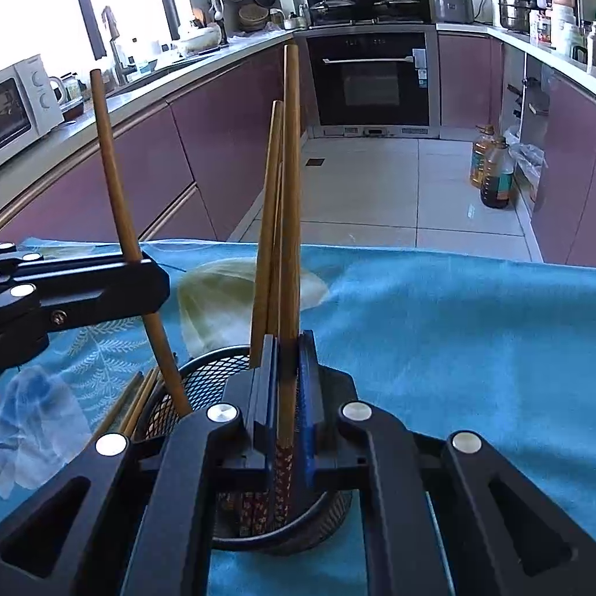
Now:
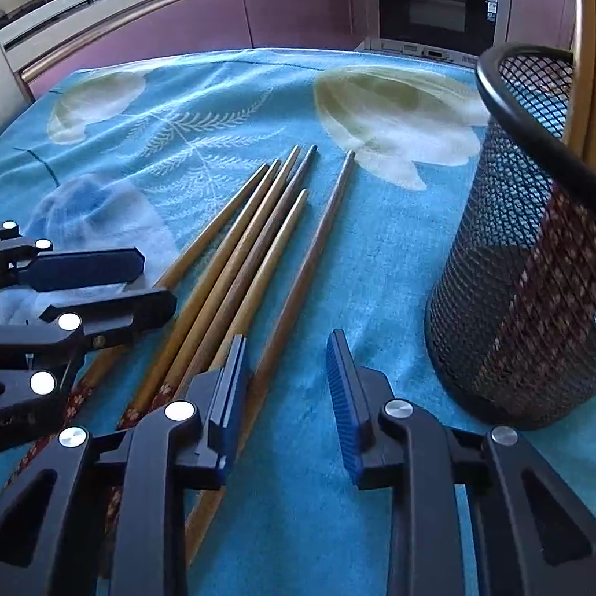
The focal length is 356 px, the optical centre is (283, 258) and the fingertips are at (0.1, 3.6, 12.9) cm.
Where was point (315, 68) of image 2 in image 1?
[181, 269]
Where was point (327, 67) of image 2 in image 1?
[189, 268]
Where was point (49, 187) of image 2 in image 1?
[14, 371]
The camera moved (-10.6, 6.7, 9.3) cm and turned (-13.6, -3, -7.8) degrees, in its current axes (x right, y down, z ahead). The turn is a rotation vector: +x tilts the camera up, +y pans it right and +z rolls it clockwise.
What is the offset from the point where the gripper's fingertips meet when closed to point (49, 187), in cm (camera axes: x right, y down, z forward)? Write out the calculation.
In image 1: (14, 371)
Lens distortion: too large to triangulate
Depth by eye ~ 23.6 cm
Right of the camera ~ -18.8 cm
Down from the camera ~ -5.6 cm
From the fingertips = (right, down, depth) - fingertips = (-18.8, -5.6, 23.6) - (0.1, 3.6, 12.9) = (-18.9, -9.2, 10.7) cm
Between the fingers? no
